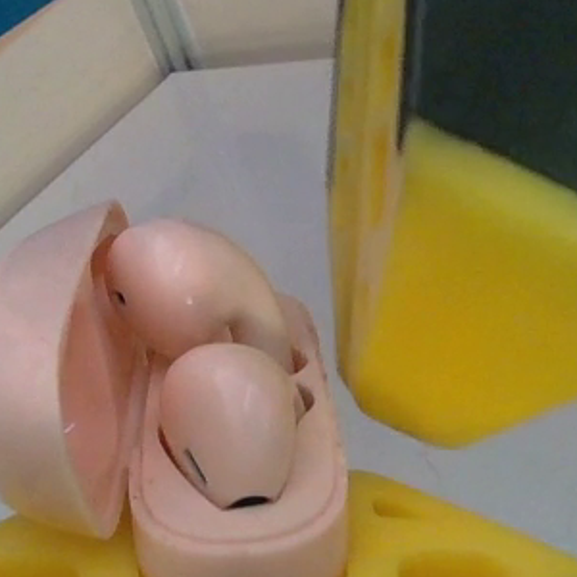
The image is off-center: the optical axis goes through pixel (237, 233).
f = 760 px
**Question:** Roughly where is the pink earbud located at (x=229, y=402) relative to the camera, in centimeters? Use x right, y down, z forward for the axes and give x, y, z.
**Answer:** (-0.1, 1.5, 6.9)

